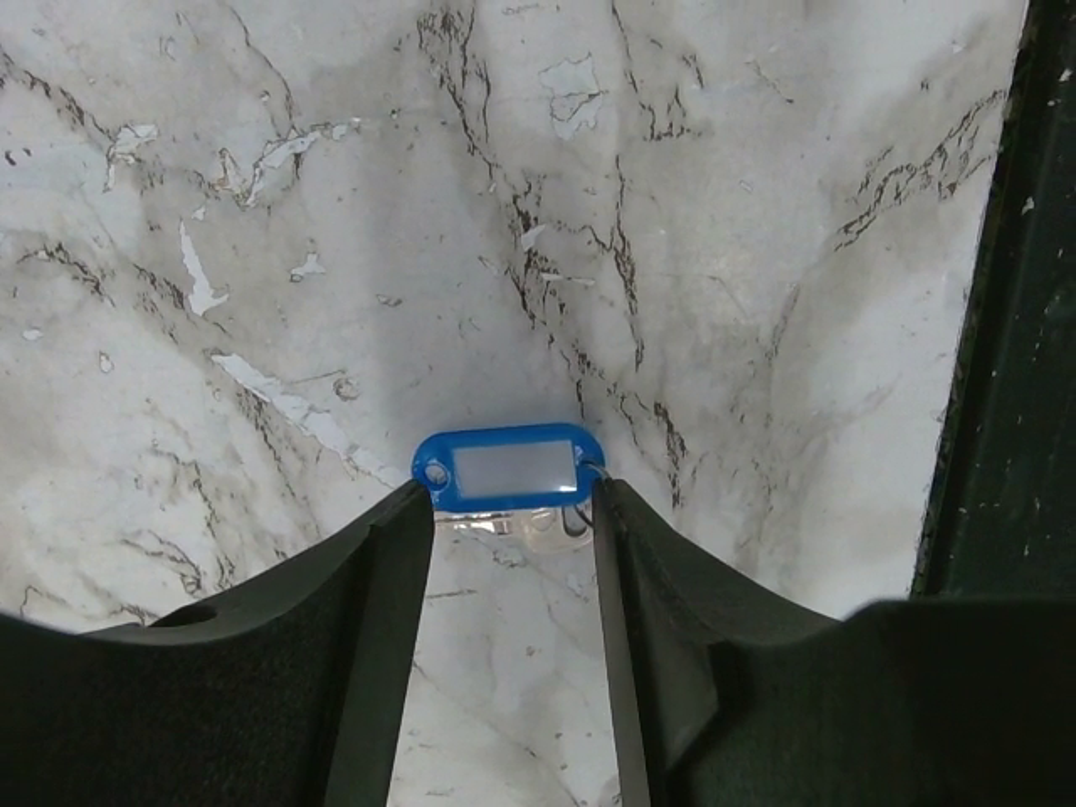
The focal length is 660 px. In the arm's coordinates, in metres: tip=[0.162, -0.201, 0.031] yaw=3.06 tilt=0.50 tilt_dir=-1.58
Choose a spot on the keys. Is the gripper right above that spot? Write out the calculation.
Keys: pixel (506, 469)
Going straight down, the gripper lands at: (516, 468)
Offset right in the picture ≈ -0.003 m
Offset up in the picture ≈ 0.000 m
Picture right, in the arm's axes = (cos(yaw), sin(yaw)) = (cos(3.06), sin(3.06)) = (-0.997, 0.082)
Picture up, in the arm's axes = (-sin(yaw), cos(yaw)) = (-0.082, -0.997)
Move = offset right × picture right + offset up × picture up = -0.003 × (-0.997, 0.082) + 0.000 × (-0.082, -0.997) = (0.003, 0.000) m
Target = tip + move = (0.162, -0.201) + (0.003, 0.000) = (0.165, -0.201) m
Length of the move = √(0.003² + 0.000²) = 0.003 m
Lined up (within 0.02 m)? 0.003 < 0.02, so yes
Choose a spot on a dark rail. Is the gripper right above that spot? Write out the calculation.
Dark rail: pixel (1009, 337)
Going straight down, the gripper lands at: (516, 468)
Offset right in the picture ≈ 0.115 m
Offset up in the picture ≈ 0.032 m
Picture right, in the arm's axes = (cos(yaw), sin(yaw)) = (cos(3.06), sin(3.06)) = (-0.997, 0.082)
Picture up, in the arm's axes = (-sin(yaw), cos(yaw)) = (-0.082, -0.997)
Move = offset right × picture right + offset up × picture up = 0.115 × (-0.997, 0.082) + 0.032 × (-0.082, -0.997) = (-0.117, -0.022) m
Target = tip + move = (0.162, -0.201) + (-0.117, -0.022) = (0.045, -0.223) m
Length of the move = √((-0.117)² + (-0.022)²) = 0.119 m
Lined up (within 0.02 m)? 0.119 ≥ 0.02, so no
